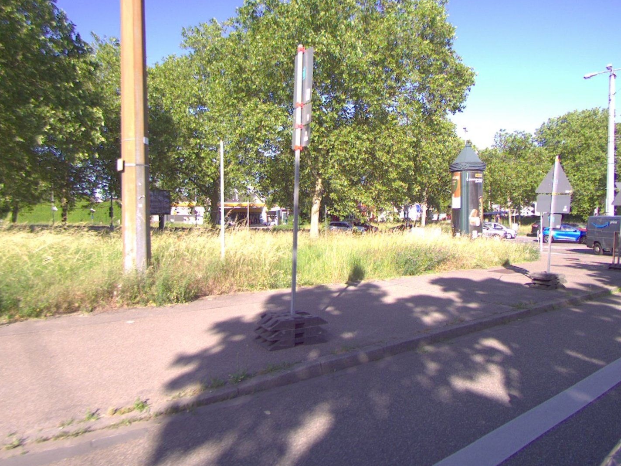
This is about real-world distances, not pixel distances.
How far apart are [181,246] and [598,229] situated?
1026 inches

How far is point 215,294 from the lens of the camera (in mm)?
7780

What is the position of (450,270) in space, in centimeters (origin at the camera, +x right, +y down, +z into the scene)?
(391, 101, 1241)

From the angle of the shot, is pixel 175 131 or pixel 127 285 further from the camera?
pixel 175 131

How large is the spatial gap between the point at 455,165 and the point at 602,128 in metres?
66.6

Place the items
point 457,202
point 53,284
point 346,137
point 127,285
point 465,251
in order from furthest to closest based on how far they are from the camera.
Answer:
point 346,137 > point 457,202 > point 465,251 > point 127,285 > point 53,284

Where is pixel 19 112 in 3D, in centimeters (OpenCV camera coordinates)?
(-995, -396, 1423)

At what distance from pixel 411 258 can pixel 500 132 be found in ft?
198

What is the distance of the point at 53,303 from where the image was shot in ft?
20.6

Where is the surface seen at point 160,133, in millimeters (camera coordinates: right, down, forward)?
(-10918, -6917, 30700)

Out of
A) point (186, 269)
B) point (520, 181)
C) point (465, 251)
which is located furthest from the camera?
point (520, 181)

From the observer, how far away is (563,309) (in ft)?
27.1

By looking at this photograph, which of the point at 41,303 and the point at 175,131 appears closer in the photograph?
the point at 41,303

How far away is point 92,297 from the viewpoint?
6.52m

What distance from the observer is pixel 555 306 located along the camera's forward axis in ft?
27.9

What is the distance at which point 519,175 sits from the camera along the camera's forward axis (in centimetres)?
6668

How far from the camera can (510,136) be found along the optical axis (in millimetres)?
62755

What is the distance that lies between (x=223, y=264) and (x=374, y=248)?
6007 mm

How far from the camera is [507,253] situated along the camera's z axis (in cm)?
1522

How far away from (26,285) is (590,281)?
12261 millimetres

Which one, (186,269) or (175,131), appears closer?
(186,269)

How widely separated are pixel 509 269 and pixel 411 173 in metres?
18.6

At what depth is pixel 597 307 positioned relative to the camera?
838cm
